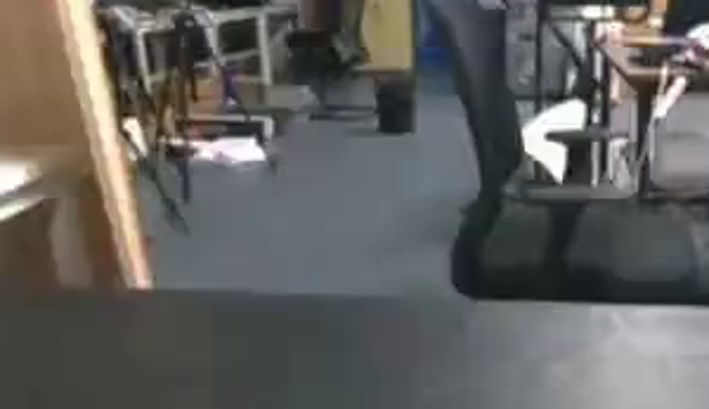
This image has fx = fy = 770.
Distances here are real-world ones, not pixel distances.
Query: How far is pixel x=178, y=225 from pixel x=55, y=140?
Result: Roughly 2.20 m
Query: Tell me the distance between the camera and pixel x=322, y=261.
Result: Roughly 3.15 m
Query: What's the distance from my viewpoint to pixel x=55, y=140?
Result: Roughly 1.56 m
